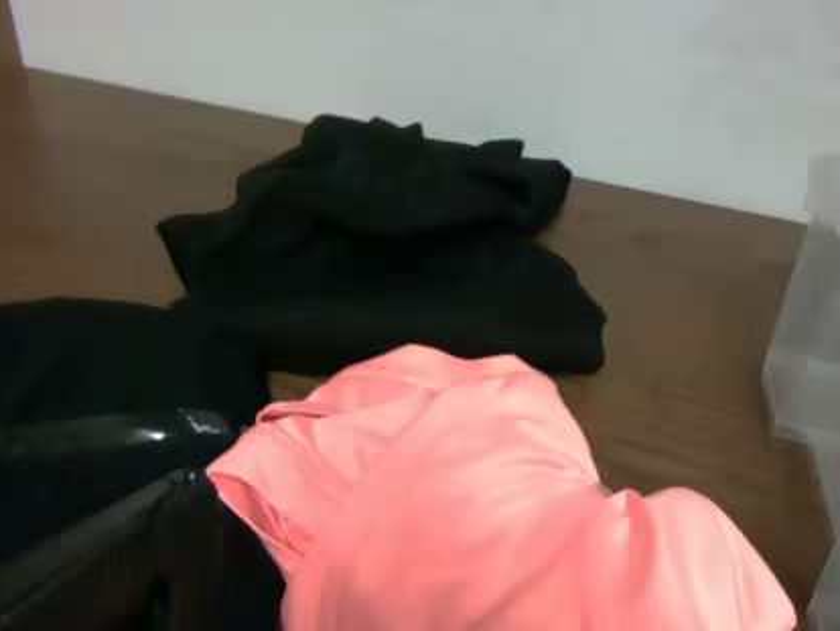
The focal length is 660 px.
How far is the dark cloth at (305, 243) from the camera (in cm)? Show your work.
Real size ~ 21.0 cm
Opposite edges: (167, 245), (532, 242)
Apparent size = sqrt((532 - 167)**2 + (245 - 242)**2) = 365 px
Distance = focal length * real size / apparent size = 660 * 21.0 / 365 = 38.0 cm
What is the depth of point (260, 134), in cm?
59.0
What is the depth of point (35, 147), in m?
0.505
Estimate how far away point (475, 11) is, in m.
0.556
